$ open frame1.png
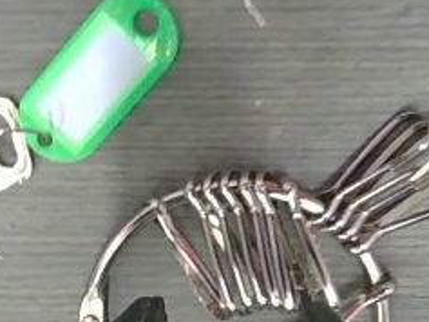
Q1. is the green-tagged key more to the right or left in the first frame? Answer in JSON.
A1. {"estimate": "left"}

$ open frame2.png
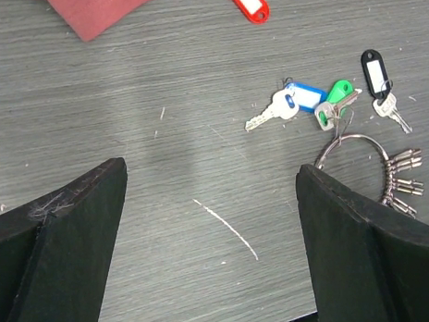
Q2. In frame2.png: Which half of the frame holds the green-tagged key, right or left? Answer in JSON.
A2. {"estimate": "right"}

